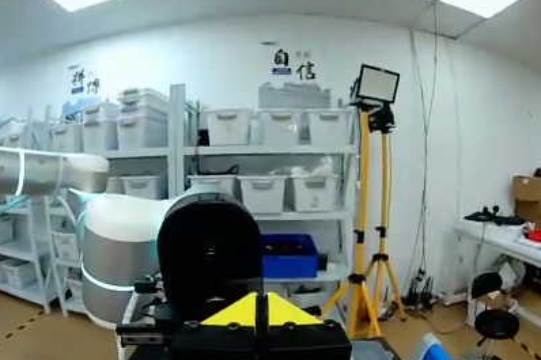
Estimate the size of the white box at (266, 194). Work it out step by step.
Actual size: about 24.4 cm
Endpoints: (242, 194), (283, 194)
Size in the image = 283 - 242 = 41 px
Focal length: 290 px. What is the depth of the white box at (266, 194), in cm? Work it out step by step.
Distance from the camera = focal length * actual size / size in the image = 290 * 24.4 / 41 = 172.6 cm
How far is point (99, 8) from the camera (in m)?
1.779
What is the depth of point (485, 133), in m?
2.290
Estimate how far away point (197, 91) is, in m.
2.275
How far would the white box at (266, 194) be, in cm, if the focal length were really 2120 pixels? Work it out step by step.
Distance from the camera = focal length * actual size / size in the image = 2120 * 24.4 / 41 = 1261.7 cm
